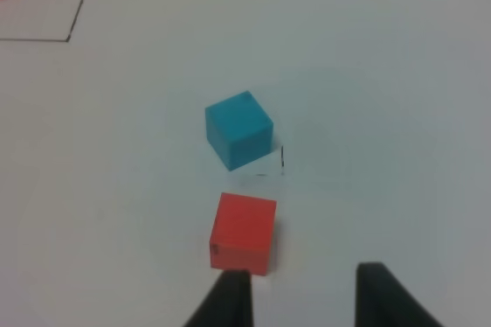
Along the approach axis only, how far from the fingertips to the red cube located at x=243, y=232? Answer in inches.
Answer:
That'd be 8.5 in.
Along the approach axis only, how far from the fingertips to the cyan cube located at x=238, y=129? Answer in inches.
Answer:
That'd be 11.5 in.
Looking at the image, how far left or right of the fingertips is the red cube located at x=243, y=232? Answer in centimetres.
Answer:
Approximately 2.2 cm to the left.
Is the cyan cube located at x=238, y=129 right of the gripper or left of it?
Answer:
From what I can see, left.
